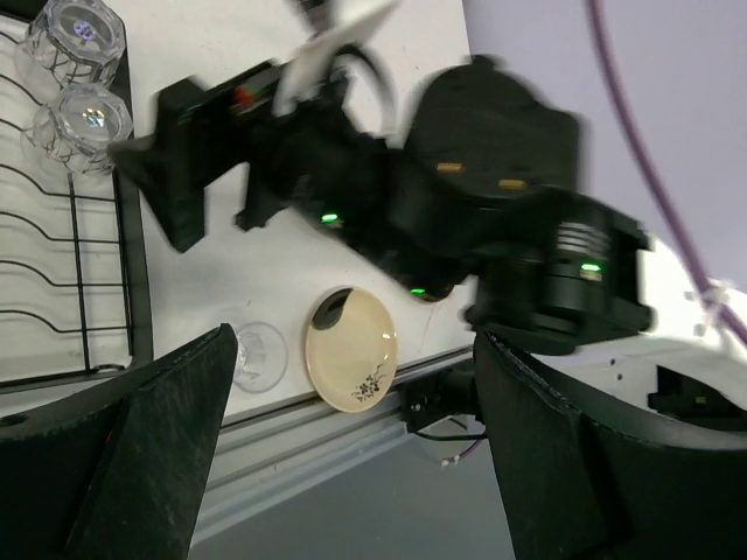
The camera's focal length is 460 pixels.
Which of the image's two halves, left or right, should you print if you want the part of the dish rack at pixel <76, 323> out of the print?
[A] left
[B] right
-> [B]
If I poke the dish rack at pixel <76, 323> on its left side, will it slide toward the centre of the photo?
[A] no
[B] yes
-> [B]
